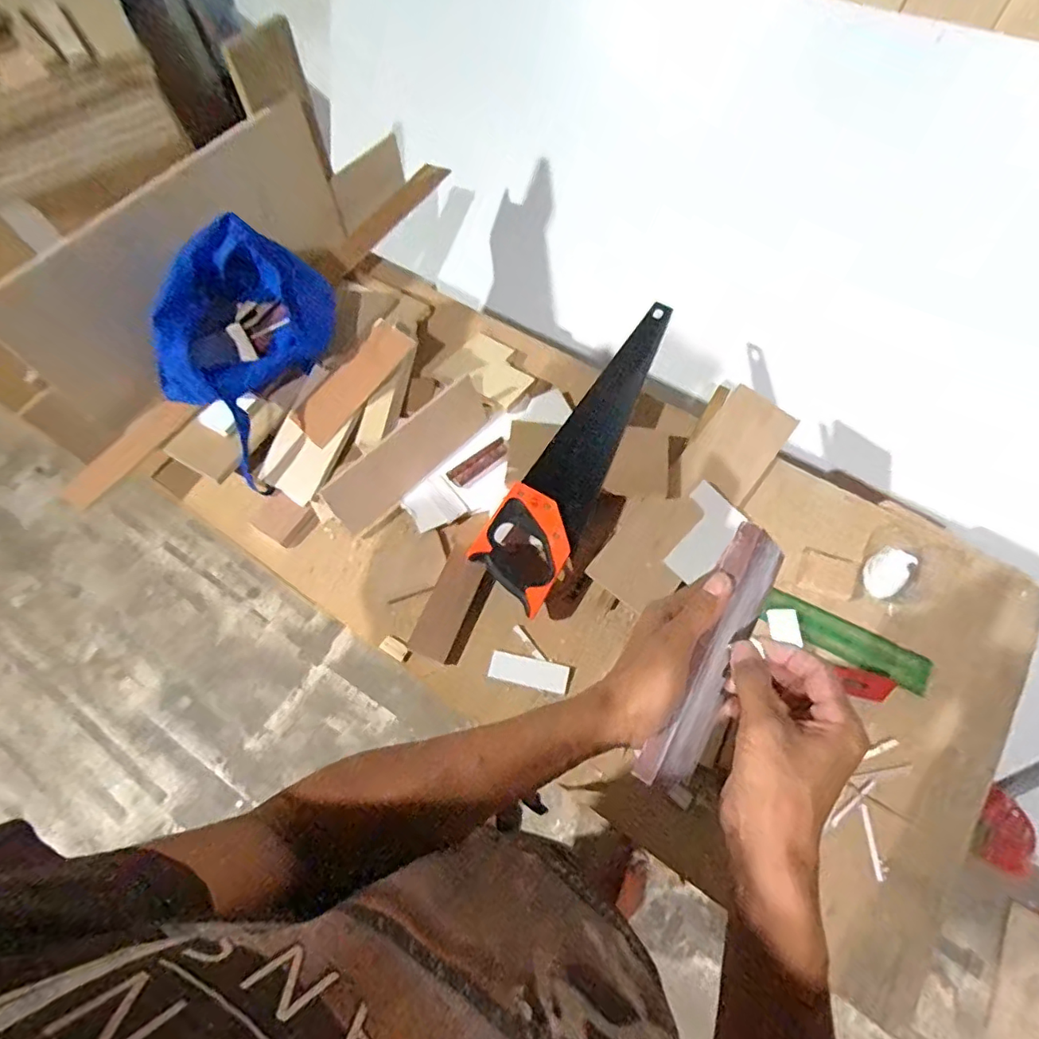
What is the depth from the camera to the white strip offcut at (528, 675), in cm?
65.4
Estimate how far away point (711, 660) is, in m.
0.380
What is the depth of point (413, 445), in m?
0.707
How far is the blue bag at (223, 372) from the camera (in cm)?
66.7
